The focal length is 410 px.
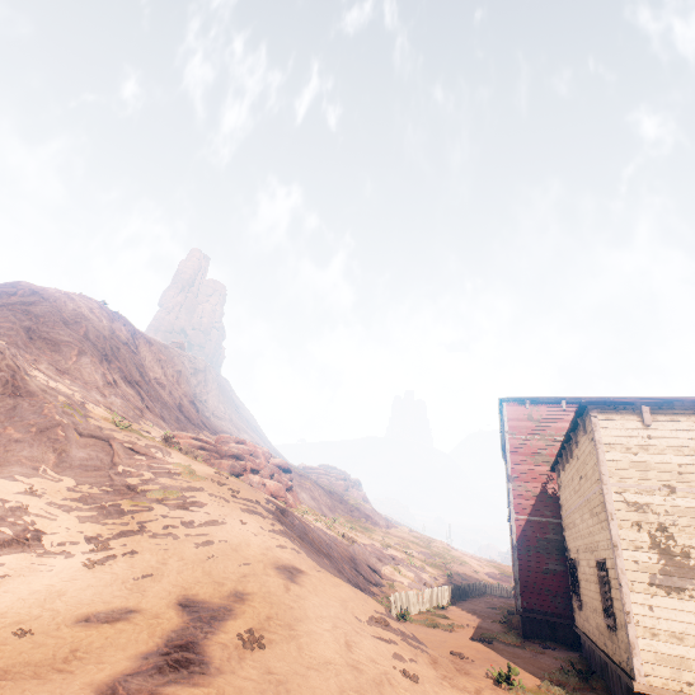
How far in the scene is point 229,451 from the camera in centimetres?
3147

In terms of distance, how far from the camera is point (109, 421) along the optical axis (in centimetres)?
2357

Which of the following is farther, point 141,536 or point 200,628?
point 141,536

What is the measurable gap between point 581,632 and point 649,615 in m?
7.70

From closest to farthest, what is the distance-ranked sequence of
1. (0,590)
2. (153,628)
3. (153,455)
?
(153,628), (0,590), (153,455)

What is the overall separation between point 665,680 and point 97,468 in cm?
2002

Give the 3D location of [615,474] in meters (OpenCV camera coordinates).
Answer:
(6.86, 3.24, 11.11)

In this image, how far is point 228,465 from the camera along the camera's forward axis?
29.5 metres

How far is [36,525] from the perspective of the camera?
42.3ft

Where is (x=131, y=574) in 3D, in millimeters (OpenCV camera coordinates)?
(-5940, 6183, 11170)

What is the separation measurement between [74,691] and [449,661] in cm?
1028

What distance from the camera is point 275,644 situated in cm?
909

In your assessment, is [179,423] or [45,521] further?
[179,423]

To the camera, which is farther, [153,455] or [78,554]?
[153,455]

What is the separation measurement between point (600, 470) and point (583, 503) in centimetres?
350

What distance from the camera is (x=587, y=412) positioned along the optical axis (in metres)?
12.1

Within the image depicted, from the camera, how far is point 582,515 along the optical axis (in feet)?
47.3

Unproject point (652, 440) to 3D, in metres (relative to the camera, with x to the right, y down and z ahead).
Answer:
(7.86, 2.37, 11.18)

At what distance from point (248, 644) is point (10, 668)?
4.12 meters

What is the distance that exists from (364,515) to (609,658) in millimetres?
52292

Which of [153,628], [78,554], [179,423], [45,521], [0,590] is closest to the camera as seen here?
[153,628]

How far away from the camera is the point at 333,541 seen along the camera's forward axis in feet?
91.9

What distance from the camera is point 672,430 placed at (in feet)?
36.6
